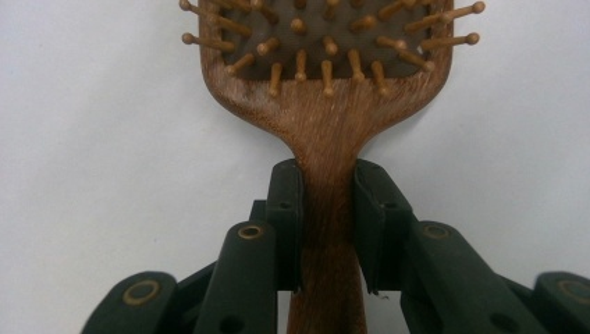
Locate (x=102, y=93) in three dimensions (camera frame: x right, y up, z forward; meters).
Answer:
(-0.078, 0.029, 0.121)

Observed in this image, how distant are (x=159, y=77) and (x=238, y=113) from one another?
54mm

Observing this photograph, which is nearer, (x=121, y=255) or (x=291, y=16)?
(x=291, y=16)

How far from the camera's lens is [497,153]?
0.351 ft

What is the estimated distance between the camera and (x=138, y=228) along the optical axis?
121 mm

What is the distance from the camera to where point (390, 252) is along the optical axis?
7.0cm

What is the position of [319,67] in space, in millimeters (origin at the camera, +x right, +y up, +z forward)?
(6, 27, 80)

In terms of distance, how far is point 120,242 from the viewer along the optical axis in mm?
122

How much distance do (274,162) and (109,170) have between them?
0.223 ft

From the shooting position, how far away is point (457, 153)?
0.355ft

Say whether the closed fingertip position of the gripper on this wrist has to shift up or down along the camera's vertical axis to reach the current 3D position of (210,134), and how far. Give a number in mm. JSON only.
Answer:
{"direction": "up", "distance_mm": 20}

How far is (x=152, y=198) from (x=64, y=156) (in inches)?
1.63

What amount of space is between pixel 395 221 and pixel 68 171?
0.423ft

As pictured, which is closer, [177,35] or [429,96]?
[429,96]

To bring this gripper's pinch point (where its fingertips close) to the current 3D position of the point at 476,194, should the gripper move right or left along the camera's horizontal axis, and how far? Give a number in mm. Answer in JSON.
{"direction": "right", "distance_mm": 56}

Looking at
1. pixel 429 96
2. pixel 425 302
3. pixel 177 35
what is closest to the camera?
pixel 425 302

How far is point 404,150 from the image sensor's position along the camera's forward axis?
4.33 inches

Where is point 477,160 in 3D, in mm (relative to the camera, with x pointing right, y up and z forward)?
(65, 2, 108)

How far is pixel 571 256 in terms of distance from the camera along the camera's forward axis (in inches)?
4.17

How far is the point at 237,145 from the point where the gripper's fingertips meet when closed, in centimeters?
3.6

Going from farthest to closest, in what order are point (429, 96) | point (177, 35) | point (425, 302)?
point (177, 35) → point (429, 96) → point (425, 302)

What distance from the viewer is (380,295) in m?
0.106

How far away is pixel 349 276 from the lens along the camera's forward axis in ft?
0.283

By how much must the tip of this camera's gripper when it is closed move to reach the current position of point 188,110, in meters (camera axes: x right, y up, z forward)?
(-0.051, 0.030, 0.004)

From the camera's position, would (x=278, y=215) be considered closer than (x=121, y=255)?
Yes

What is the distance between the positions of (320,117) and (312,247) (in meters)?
0.037

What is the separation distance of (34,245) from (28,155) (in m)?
0.038
